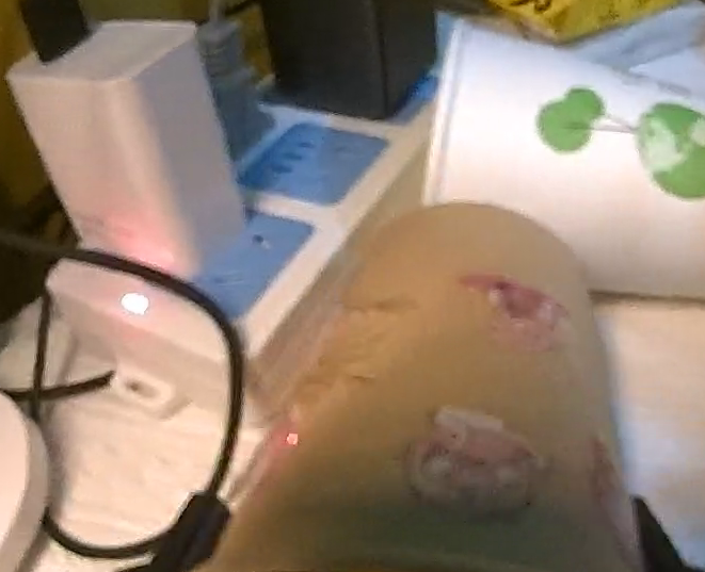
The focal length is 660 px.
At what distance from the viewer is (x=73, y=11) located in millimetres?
130

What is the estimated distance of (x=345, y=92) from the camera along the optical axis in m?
0.191

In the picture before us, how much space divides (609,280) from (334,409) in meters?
0.097

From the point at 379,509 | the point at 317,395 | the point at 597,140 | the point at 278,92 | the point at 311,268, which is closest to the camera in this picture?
the point at 379,509

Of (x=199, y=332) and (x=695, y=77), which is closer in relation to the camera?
(x=199, y=332)

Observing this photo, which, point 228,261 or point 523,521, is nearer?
point 523,521

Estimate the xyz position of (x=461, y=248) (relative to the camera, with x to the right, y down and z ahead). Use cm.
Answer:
(1.8, -0.6, 11.0)

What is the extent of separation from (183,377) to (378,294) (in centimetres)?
7.1

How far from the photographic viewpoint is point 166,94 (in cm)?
12.8

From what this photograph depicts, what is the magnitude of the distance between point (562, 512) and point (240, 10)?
168 mm

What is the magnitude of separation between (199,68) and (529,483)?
108mm

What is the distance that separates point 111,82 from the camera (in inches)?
4.68

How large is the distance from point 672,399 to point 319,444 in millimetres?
108

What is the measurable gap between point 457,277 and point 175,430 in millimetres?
89

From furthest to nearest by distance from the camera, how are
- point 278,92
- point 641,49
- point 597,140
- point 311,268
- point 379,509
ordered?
1. point 641,49
2. point 278,92
3. point 311,268
4. point 597,140
5. point 379,509

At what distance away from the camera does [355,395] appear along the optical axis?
8.0 cm

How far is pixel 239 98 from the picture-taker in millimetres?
180

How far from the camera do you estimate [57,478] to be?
0.490ft

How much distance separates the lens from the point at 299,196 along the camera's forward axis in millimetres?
172

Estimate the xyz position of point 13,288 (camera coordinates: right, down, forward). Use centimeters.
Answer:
(-10.6, -0.1, 18.4)

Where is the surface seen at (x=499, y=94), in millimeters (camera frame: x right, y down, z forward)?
(31, -42, 133)

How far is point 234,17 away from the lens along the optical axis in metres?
0.186

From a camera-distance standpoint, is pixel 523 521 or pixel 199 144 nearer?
pixel 523 521
